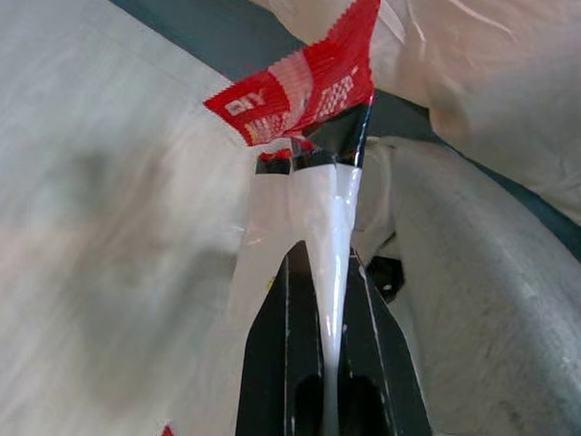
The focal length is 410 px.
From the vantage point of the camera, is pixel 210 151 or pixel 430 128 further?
pixel 210 151

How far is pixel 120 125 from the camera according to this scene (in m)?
0.562

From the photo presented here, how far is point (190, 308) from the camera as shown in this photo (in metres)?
0.541

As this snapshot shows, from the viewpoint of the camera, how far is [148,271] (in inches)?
21.20

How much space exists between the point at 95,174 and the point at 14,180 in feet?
0.326

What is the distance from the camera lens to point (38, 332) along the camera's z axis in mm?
505

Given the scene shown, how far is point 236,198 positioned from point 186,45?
9.28 inches

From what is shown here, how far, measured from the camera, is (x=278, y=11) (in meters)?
0.388

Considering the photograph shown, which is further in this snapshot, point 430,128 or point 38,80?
point 38,80

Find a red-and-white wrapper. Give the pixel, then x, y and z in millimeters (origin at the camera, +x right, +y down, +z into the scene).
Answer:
[309, 103], at (5, -30, 107)

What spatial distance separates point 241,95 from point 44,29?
581mm

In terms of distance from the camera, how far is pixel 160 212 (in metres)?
0.553

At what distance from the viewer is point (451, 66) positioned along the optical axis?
1.071 feet

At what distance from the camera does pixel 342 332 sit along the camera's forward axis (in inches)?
2.93

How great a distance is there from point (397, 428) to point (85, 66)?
2.091 ft

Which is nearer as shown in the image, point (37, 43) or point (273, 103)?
point (273, 103)

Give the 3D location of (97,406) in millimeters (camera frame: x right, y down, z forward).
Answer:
(-238, 233, 505)

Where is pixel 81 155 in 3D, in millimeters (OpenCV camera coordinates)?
(-282, -85, 547)
